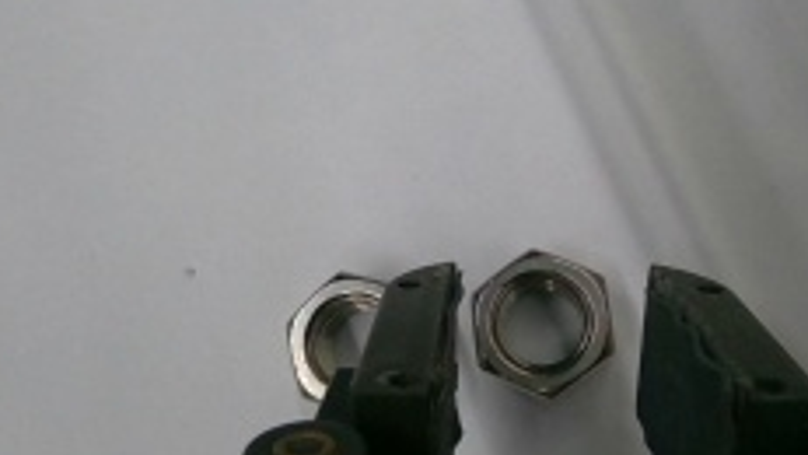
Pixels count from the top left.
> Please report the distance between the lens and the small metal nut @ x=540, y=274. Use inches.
4.9 inches
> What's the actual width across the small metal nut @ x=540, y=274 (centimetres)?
2.1 centimetres
